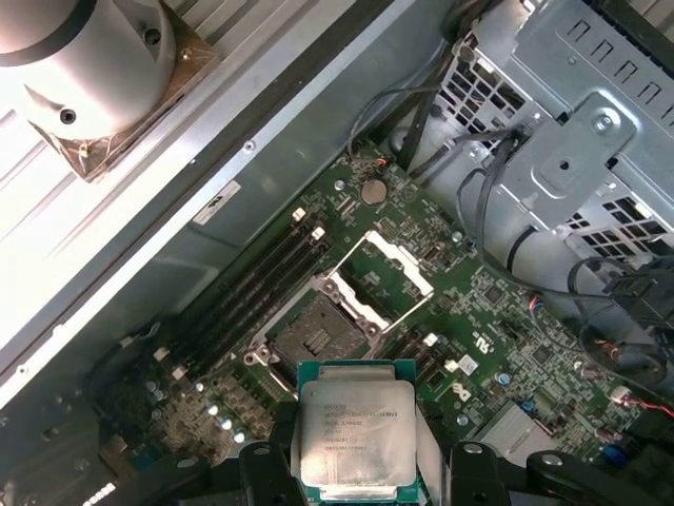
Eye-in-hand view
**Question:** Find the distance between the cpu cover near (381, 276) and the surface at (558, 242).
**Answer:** 15 cm

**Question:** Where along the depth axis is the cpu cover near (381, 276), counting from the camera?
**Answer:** 33 cm

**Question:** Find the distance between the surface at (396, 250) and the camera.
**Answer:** 33 cm

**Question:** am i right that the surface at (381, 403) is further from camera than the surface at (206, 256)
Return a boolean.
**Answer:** False

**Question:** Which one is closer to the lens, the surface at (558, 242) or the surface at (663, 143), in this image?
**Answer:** The surface at (663, 143)

